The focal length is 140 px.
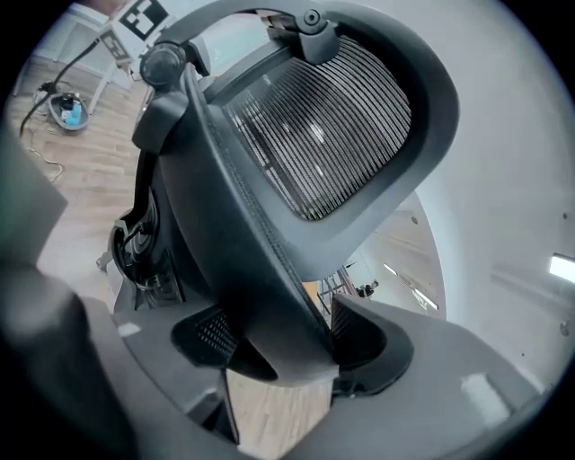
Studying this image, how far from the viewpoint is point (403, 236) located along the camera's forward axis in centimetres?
351.6

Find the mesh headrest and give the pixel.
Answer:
(322, 134)
